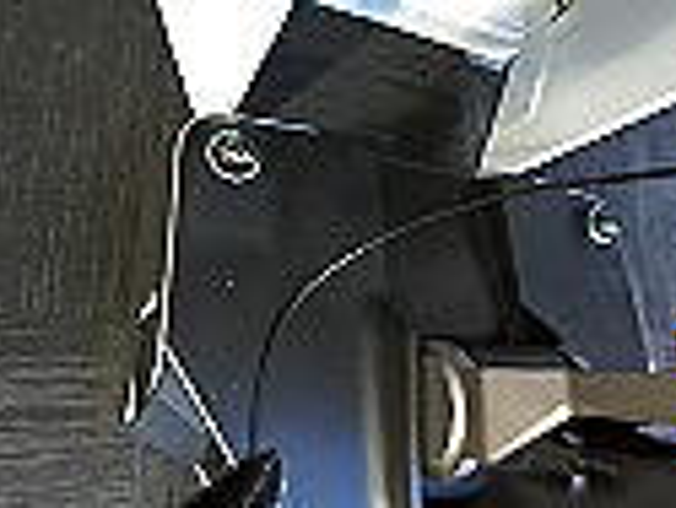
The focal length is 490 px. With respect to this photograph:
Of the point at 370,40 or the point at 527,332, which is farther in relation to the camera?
the point at 370,40

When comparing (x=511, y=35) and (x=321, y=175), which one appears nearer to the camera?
(x=321, y=175)

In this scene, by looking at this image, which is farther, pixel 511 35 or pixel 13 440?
pixel 511 35

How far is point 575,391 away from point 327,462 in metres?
0.22

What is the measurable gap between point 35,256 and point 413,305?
0.50 metres

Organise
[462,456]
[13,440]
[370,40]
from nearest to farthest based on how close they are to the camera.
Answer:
[462,456] < [13,440] < [370,40]

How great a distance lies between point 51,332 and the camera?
629 mm

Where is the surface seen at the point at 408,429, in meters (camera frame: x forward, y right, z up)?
(0.444, 0.065, -0.163)

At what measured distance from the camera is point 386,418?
0.46 m

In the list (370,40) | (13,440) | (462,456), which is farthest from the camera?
(370,40)

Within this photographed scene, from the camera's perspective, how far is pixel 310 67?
0.89m

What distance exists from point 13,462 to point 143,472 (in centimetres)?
15.2

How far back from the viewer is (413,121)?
0.97 meters

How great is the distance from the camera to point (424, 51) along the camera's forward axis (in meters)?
1.02

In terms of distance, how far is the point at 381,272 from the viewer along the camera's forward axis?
0.53 m

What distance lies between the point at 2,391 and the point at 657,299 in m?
1.28

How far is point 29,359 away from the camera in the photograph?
24.12 inches

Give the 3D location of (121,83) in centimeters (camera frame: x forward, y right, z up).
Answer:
(73.2, -32.3, 25.5)

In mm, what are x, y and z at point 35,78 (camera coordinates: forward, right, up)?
(681, -422, 245)

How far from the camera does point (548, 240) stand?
669 mm

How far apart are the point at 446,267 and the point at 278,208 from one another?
0.776ft

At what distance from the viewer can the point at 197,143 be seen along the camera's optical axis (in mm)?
482

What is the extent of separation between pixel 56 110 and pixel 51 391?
1.265 feet
